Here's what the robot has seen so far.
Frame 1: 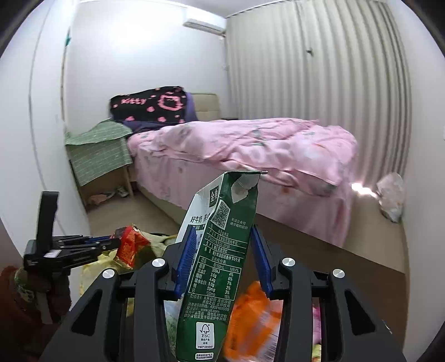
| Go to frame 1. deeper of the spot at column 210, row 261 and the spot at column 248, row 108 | the spot at column 248, row 108 |
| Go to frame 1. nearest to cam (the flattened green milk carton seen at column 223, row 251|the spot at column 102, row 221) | the flattened green milk carton seen at column 223, row 251 |
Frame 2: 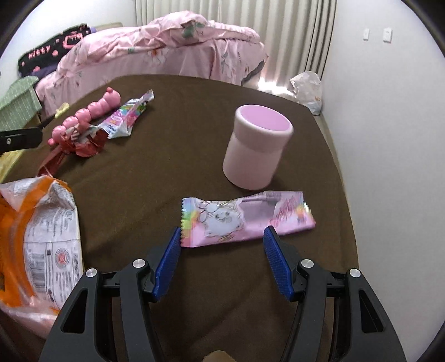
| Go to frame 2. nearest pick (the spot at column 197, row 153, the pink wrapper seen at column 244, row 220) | the pink wrapper seen at column 244, row 220 |
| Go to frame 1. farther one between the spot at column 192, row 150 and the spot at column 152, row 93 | the spot at column 152, row 93 |
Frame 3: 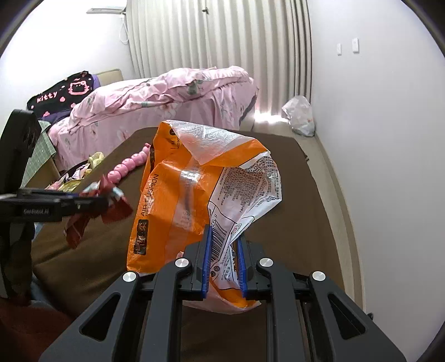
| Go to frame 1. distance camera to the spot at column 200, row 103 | 2.231 m |
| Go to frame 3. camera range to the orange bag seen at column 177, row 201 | 0.128 m |
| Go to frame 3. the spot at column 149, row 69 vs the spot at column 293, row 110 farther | the spot at column 149, row 69 |
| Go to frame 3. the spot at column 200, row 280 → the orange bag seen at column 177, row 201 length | 0.072 m |
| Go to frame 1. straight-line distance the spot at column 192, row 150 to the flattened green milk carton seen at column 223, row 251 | 0.664 m |
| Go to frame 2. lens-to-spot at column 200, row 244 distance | 0.113 m |
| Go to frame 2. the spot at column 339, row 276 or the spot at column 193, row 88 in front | the spot at column 339, row 276 |
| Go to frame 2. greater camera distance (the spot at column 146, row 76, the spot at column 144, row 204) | the spot at column 146, row 76 |
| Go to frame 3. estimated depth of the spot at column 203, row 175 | 0.129 m |
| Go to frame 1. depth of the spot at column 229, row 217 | 0.115 m |
